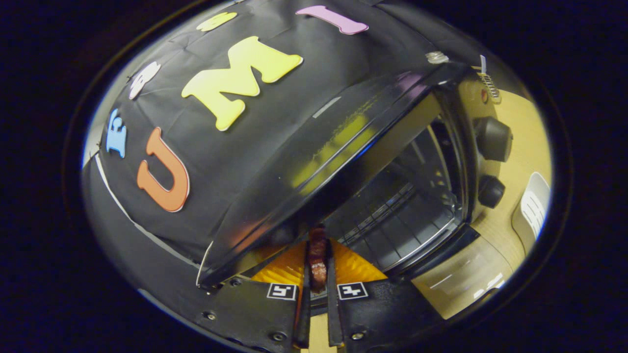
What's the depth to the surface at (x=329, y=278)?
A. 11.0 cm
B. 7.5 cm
B. 7.5 cm
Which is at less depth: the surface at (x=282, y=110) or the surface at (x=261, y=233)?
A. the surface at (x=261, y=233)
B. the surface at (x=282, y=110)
A. the surface at (x=261, y=233)
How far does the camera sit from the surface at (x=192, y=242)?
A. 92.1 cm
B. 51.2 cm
B. 51.2 cm
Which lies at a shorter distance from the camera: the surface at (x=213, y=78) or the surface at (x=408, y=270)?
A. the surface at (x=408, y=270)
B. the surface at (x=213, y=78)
A. the surface at (x=408, y=270)
